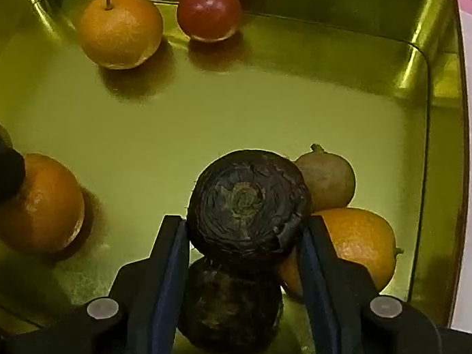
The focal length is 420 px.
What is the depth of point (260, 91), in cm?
19.5
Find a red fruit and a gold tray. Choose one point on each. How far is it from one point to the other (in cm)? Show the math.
Red fruit: at (209, 10), depth: about 19.1 cm
Gold tray: at (442, 80), depth: about 16.0 cm
Gap in the image plane: about 10.4 cm
Depth gap = 19.1 - 16.0 = 3.1 cm
Straight-line distance = sqrt(gap in the image plane^2 + depth gap^2) = sqrt(10.4^2 + 3.1^2) = 10.9 cm
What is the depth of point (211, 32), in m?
0.196
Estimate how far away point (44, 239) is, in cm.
14.4
